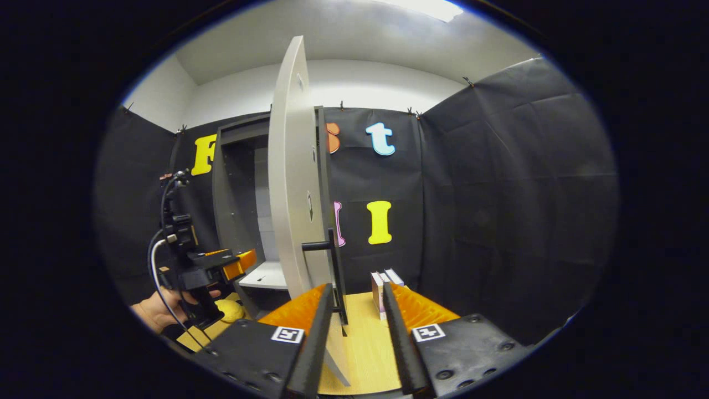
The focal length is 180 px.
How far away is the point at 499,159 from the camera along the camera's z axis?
0.525m

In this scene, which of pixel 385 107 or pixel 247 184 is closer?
pixel 247 184

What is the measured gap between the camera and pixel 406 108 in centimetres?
111.3

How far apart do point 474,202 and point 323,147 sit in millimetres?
690

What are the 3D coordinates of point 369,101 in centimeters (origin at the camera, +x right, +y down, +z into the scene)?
(10.5, -83.2, 107.9)

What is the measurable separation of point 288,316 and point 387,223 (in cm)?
95.3

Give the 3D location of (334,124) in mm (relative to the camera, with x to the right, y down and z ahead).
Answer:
(-122, -540, 962)

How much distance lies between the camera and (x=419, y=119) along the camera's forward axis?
3.401ft

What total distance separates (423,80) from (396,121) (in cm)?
95.3

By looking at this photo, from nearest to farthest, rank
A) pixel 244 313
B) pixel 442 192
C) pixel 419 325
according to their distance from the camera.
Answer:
pixel 419 325 < pixel 244 313 < pixel 442 192

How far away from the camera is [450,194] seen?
0.827m

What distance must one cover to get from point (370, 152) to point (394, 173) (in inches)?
7.91

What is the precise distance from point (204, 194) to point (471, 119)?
154.4 centimetres

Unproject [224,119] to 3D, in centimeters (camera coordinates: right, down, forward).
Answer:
(-92.9, -68.2, 87.4)

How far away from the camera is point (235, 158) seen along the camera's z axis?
561 millimetres

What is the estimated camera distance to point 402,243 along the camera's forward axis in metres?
1.015

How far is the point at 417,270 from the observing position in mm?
1023

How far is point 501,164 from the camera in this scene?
0.520 m

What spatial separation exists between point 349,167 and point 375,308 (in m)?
0.842

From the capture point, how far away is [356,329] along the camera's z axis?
0.544 meters

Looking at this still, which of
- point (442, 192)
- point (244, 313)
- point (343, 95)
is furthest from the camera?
point (343, 95)

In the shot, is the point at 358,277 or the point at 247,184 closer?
the point at 247,184

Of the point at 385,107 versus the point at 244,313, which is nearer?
the point at 244,313
